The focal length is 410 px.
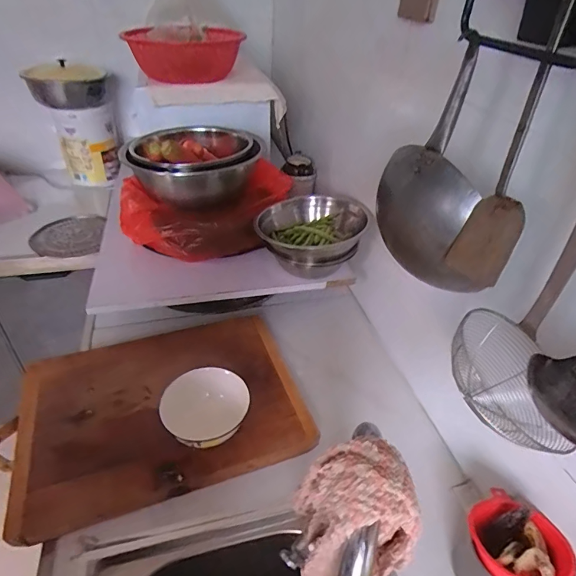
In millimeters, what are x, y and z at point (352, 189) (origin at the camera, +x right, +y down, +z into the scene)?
(178, -272, 1124)

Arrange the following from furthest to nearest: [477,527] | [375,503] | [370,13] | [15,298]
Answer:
[370,13] → [15,298] → [477,527] → [375,503]

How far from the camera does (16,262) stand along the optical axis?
3.478 ft

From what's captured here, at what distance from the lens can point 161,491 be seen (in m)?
0.566

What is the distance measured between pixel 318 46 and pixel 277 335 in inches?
39.73

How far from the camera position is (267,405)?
0.680 meters

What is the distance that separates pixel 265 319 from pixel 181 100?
0.546 metres

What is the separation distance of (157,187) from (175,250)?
139 mm

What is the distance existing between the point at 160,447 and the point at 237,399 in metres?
0.136

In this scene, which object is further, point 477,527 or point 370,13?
point 370,13

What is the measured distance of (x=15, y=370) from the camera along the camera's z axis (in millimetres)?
1315

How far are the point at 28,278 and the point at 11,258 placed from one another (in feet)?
0.252

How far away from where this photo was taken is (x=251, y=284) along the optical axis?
0.821m

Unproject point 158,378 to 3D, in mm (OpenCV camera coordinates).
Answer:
(-225, 157, 709)

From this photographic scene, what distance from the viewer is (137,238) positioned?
0.862 meters

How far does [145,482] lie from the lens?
0.567m

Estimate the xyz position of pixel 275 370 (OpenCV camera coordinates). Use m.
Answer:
(-0.023, 0.149, 0.740)

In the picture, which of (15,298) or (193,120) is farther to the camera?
(15,298)

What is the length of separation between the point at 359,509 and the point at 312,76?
1461 millimetres

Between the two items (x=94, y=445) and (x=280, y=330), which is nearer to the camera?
(x=94, y=445)

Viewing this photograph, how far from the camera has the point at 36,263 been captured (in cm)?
106.6

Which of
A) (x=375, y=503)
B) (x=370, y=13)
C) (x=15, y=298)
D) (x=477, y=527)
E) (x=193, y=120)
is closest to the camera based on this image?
(x=375, y=503)

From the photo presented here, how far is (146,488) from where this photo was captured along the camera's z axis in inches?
22.21
